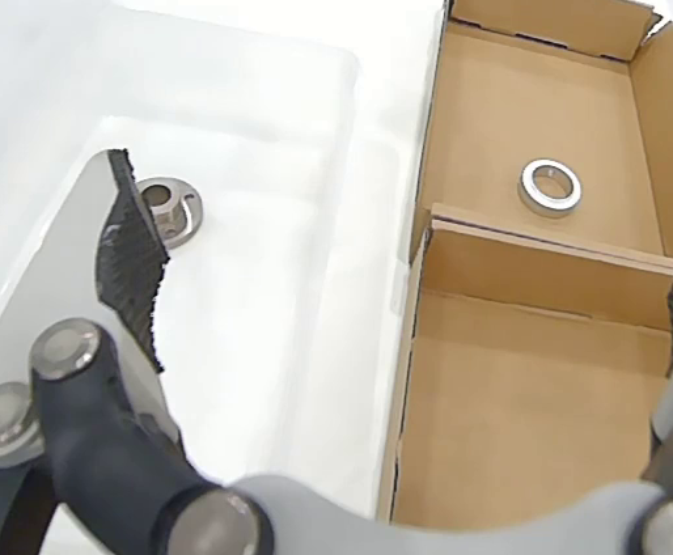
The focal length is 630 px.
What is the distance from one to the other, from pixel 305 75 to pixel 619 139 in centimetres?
29.4

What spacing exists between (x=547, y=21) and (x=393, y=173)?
10.01 inches

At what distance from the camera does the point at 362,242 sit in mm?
461

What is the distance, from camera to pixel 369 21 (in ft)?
1.931

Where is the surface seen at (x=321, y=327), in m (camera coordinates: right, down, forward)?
(-0.012, 0.030, 0.426)

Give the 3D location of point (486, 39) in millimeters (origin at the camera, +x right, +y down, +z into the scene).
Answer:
(139, -232, 591)

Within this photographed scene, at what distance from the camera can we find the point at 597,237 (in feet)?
1.567

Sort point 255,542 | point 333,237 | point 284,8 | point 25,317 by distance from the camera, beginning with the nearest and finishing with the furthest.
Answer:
point 255,542 < point 25,317 < point 333,237 < point 284,8

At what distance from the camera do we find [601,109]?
557 millimetres

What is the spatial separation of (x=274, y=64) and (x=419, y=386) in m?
0.244

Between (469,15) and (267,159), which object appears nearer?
(267,159)

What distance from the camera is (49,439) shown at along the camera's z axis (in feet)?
0.267

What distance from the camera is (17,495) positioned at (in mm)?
86

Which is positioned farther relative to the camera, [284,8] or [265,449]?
[284,8]

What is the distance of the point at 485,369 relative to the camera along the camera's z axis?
0.418m

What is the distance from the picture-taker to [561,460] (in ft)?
1.290

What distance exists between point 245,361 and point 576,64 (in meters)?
0.424

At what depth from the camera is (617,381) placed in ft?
1.380

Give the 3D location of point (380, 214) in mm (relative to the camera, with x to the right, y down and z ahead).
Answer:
(27, -46, 473)

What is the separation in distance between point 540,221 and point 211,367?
0.250 metres

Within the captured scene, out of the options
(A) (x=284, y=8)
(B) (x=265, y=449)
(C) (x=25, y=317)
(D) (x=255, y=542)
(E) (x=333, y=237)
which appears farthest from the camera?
(A) (x=284, y=8)

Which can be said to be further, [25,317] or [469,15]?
[469,15]

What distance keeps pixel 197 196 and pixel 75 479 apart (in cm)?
39.4
